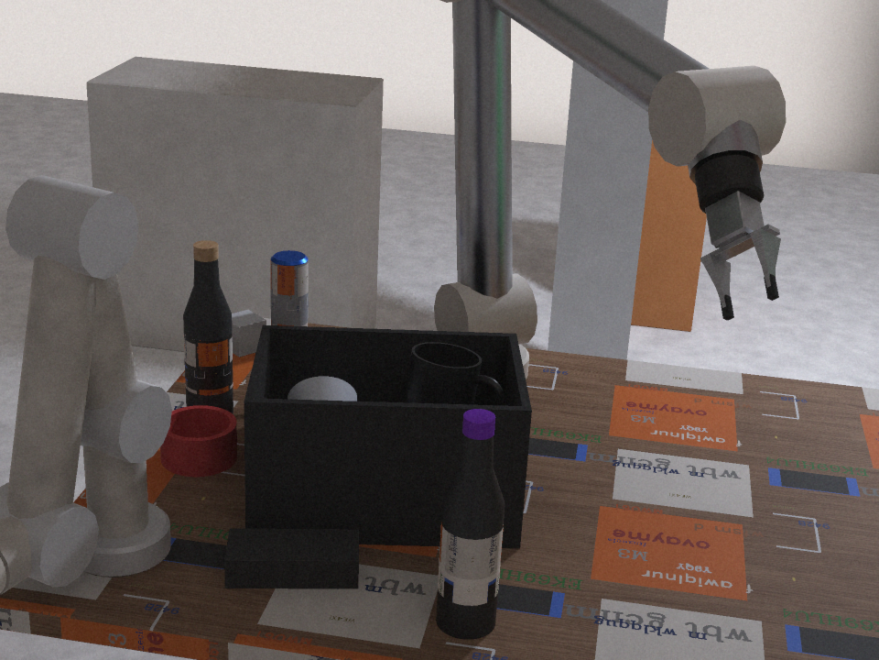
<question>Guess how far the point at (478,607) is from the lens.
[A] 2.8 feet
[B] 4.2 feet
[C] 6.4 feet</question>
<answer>[B] 4.2 feet</answer>
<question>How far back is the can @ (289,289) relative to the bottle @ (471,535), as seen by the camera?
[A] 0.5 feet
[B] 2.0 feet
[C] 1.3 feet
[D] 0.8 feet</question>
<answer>[B] 2.0 feet</answer>
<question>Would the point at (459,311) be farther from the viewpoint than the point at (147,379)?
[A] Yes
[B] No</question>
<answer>[B] No</answer>
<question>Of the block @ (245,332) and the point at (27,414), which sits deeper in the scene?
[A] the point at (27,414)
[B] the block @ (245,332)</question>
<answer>[B] the block @ (245,332)</answer>
